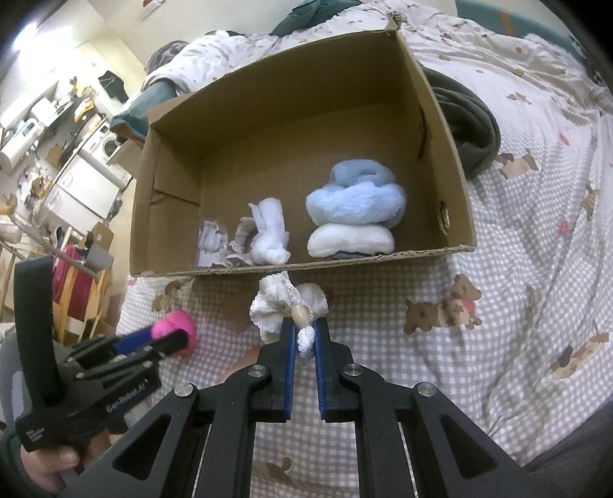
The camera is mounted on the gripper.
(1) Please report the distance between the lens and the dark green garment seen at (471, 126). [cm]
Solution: Maybe 16.9 cm.
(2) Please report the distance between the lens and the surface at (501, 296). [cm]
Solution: Maybe 14.1 cm.
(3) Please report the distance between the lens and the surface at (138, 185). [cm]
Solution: Maybe 20.0 cm.
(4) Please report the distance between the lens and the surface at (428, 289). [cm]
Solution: Maybe 17.7 cm.
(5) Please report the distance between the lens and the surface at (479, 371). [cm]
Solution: Maybe 12.0 cm.
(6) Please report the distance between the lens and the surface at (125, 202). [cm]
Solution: Maybe 190.0 cm.
